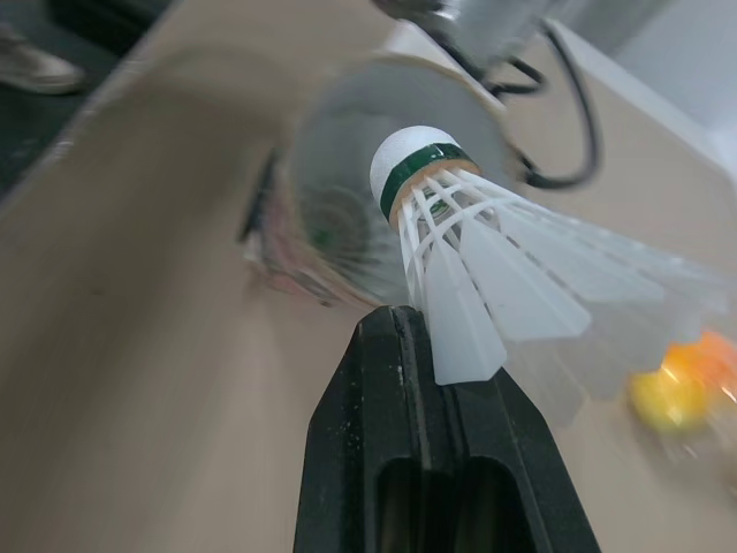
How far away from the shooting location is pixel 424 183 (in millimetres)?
105

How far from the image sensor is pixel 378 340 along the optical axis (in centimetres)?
7.1

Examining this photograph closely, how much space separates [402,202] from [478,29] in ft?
0.51

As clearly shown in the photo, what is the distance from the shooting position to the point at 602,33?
83.8cm

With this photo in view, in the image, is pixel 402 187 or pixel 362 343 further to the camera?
pixel 402 187

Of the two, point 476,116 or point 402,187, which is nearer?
point 402,187

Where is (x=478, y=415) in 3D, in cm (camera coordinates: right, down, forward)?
(1.4, 1.8, 6.0)

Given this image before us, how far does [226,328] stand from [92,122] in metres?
0.13

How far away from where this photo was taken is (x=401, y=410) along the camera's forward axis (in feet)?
0.20

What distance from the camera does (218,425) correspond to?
0.19 metres

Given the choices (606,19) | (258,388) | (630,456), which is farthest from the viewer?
(606,19)

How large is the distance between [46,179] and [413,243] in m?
0.20

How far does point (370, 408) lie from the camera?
6.0cm

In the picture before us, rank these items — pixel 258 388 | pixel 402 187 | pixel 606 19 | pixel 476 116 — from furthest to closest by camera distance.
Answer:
pixel 606 19
pixel 258 388
pixel 476 116
pixel 402 187

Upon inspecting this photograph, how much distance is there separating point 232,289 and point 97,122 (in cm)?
11.2

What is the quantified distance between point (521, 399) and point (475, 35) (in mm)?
210

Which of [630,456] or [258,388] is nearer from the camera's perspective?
[258,388]

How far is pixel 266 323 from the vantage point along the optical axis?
22.0 cm

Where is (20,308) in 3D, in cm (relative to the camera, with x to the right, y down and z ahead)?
(-13.7, 1.2, 17.4)

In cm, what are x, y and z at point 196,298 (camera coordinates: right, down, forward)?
(-8.1, 1.0, 20.9)

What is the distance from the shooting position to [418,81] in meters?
0.14

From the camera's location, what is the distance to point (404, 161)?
11.0cm

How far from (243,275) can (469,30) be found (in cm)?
16.4
